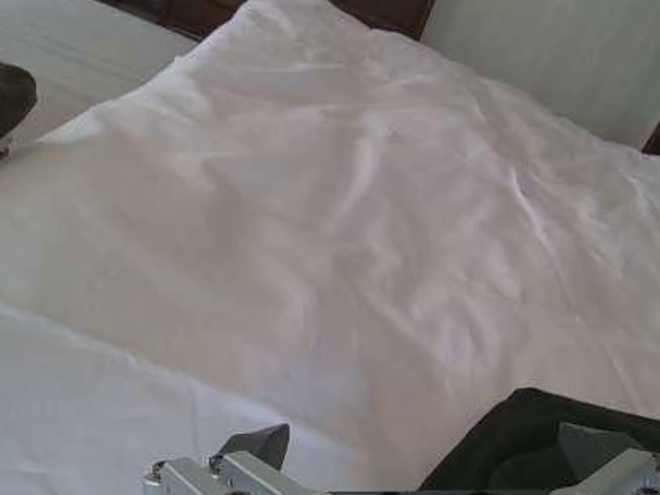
camera distance: point column 101, row 304 less than point column 359, row 354? True or false?
True.
What's the depth of point column 557, row 55 in this frame?
Around 328.2 cm.
In this picture, how far from the camera is point column 525, row 310?
Around 49.3 cm.
i need the depth for point column 630, row 293
Around 62.5 cm.
